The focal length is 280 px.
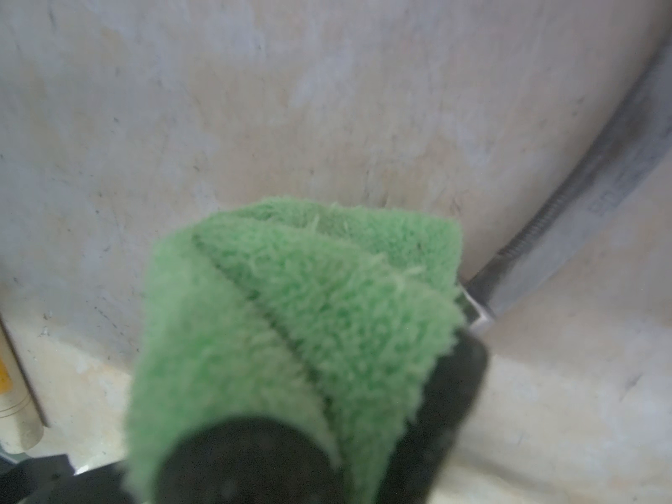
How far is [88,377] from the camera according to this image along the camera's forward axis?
0.205 metres

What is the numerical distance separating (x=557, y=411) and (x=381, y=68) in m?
0.121

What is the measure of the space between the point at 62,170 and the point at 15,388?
211 mm

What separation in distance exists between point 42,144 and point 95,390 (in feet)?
0.532

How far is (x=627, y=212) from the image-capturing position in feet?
0.228

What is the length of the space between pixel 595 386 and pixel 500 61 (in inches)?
3.84

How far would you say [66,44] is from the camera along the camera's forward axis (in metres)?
0.113

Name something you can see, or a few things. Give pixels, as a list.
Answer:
- bright green fuzzy rag (302, 305)

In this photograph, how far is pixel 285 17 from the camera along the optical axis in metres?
0.084

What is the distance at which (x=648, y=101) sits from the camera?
2.42 inches

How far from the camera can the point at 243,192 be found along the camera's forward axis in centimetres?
10.9

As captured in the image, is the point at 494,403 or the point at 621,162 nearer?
the point at 621,162

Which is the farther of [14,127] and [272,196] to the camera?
[14,127]

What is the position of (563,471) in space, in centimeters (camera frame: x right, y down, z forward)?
(8.9, 8.0, 10.1)

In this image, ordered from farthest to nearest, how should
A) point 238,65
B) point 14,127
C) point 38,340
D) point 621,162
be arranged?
1. point 38,340
2. point 14,127
3. point 238,65
4. point 621,162

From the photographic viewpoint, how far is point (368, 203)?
9.3 centimetres

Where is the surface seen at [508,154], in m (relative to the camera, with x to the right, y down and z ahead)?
(0.047, -0.024, 0.075)

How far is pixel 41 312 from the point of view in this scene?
7.55 inches
